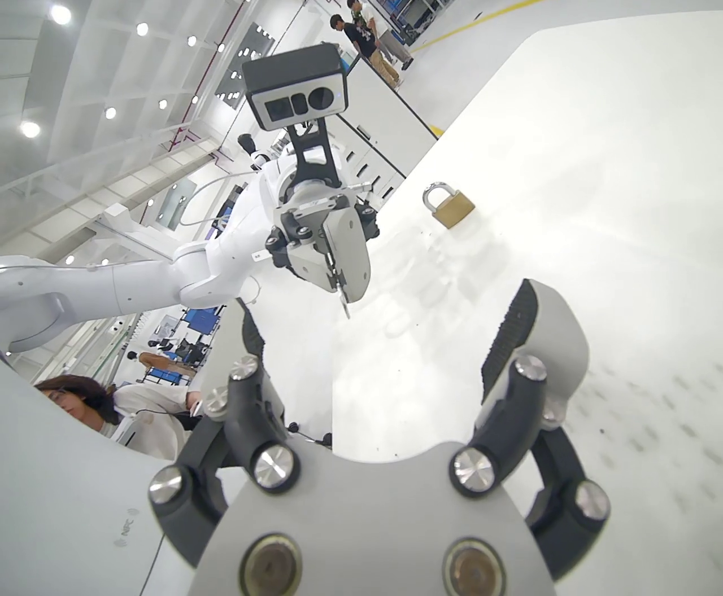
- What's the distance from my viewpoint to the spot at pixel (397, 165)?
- 80.4 inches
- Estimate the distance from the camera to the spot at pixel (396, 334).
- 13.4 inches
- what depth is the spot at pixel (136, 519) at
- 10.5 inches
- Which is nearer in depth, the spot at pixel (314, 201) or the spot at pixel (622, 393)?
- The spot at pixel (622, 393)
